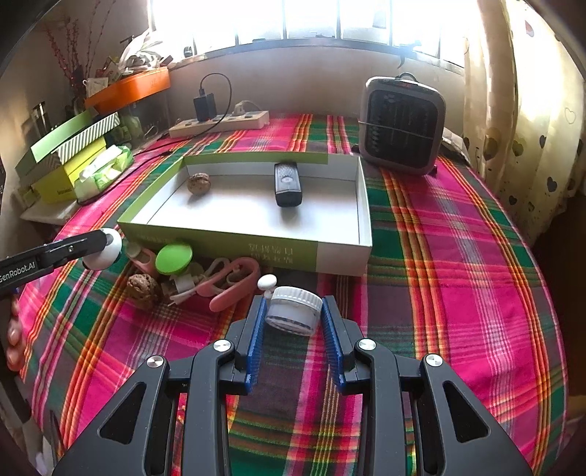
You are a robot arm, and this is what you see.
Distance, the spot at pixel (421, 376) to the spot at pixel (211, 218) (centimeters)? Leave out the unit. 22.7
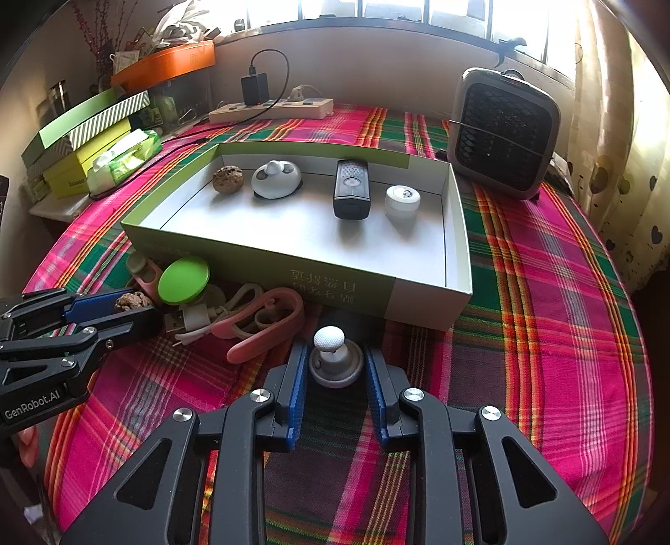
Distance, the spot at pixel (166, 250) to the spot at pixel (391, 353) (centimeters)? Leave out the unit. 15.8
